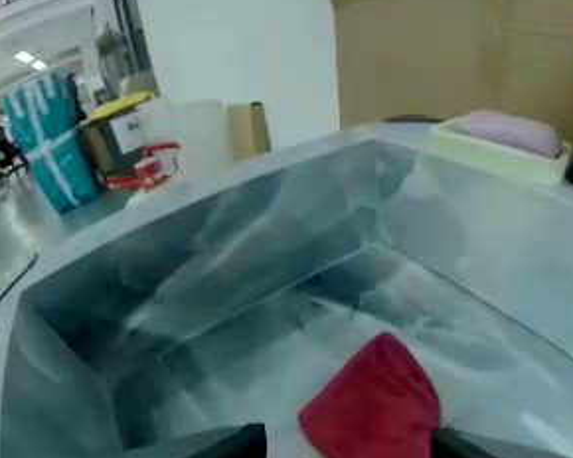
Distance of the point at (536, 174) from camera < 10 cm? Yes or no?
no
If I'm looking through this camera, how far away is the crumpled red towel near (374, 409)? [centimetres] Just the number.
17.1
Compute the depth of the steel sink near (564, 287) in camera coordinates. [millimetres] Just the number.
165
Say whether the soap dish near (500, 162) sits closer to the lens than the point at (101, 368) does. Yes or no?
yes
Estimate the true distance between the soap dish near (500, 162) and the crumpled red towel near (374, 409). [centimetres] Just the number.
21.1
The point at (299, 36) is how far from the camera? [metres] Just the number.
0.591
